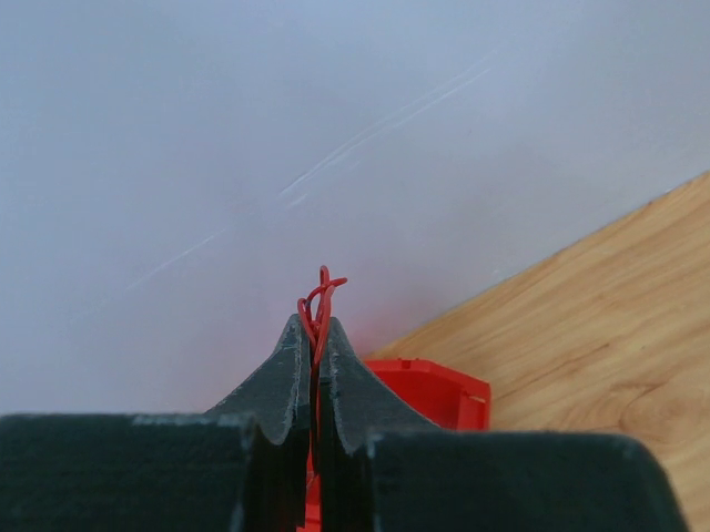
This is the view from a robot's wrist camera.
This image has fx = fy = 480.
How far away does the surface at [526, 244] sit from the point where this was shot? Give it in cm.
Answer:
Depth: 43cm.
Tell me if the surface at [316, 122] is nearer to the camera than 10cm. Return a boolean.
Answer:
False
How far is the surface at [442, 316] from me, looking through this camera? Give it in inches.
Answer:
Its depth is about 18in.
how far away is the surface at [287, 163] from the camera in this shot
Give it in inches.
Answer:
It's 11in away.
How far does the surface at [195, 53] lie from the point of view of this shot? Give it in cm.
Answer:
About 21cm.
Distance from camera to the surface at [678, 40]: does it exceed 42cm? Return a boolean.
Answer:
False
